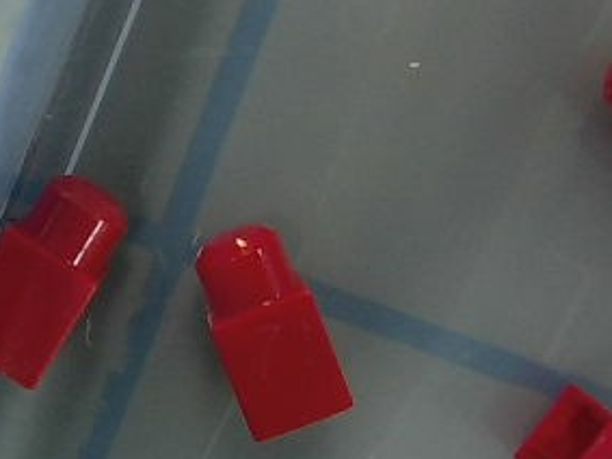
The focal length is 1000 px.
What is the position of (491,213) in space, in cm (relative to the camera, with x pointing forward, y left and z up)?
(32.4, -5.7, 0.5)

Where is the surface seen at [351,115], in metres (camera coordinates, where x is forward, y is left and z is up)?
(0.313, -0.013, 0.035)

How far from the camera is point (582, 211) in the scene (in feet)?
1.076

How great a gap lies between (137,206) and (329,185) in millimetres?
60

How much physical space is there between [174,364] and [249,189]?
61 mm

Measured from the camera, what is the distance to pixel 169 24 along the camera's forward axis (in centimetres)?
30.1

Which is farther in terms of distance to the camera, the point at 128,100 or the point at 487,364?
the point at 487,364

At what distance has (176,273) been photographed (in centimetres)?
31.3

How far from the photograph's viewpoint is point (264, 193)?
31.3 centimetres

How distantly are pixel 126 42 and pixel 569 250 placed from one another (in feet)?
0.500

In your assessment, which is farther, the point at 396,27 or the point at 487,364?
the point at 487,364

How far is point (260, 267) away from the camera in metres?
0.285

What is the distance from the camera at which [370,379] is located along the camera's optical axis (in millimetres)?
327

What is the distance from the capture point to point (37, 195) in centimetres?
30.2

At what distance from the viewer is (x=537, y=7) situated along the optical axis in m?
0.316

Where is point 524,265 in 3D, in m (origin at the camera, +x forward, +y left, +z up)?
(0.328, -0.068, -0.012)

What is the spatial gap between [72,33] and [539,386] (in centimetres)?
18.5

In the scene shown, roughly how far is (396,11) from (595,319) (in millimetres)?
116

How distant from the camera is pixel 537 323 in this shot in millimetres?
332

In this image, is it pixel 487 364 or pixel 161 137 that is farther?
pixel 487 364

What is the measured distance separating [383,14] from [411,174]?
0.161ft
